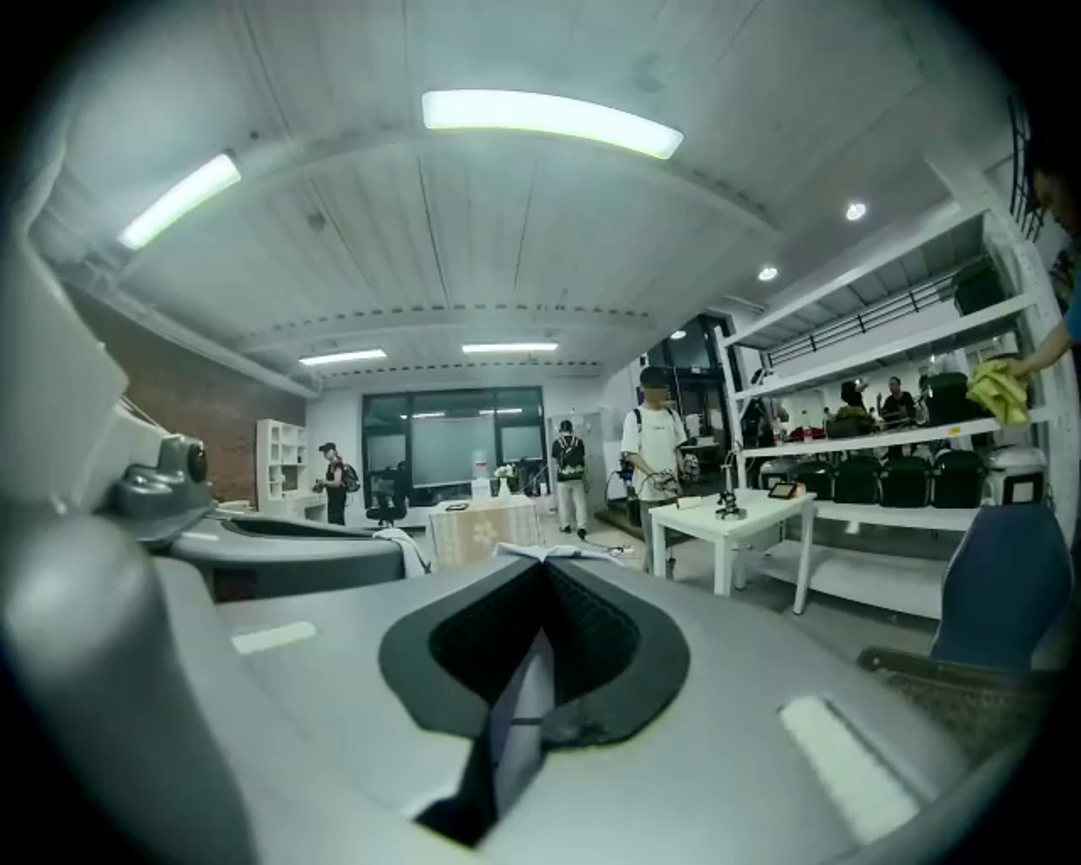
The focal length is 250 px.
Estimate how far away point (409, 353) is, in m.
3.67
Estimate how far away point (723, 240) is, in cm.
168.4
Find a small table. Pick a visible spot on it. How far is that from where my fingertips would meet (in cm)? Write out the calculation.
Where the fingertips would meet: pixel (528, 545), depth: about 10.7 cm
Small table: pixel (482, 529), depth: about 171.3 cm
Ahead = object depth - fingertip depth = 171.3 - 10.7 = 160.6 cm
Right of the fingertips: about -43.1 cm
Down from the fingertips: about 68.9 cm
Distance = sqrt(ahead^2 + right^2 + down^2) = sqrt(160.6^2 + (-43.1)^2 + 68.9^2) = 180.0 cm
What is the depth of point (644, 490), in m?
1.60
